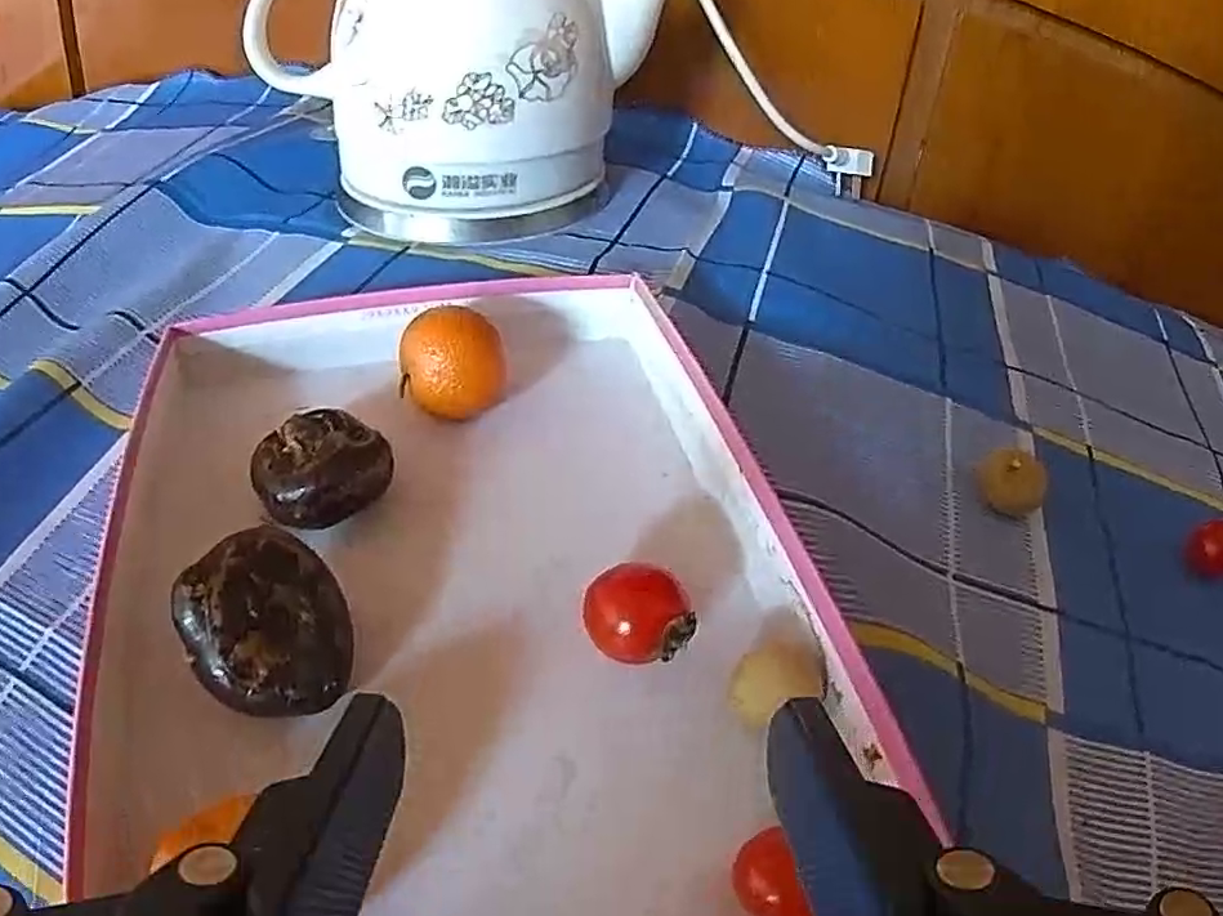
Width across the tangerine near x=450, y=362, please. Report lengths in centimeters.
Something like 3.7 centimeters.
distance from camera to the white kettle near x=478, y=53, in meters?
0.316 meters or so.
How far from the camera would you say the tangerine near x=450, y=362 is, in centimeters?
Around 25.7 centimeters.
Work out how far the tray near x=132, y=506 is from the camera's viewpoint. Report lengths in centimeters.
Around 21.2 centimeters.
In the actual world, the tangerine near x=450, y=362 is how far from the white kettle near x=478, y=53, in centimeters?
About 16.8 centimeters apart.
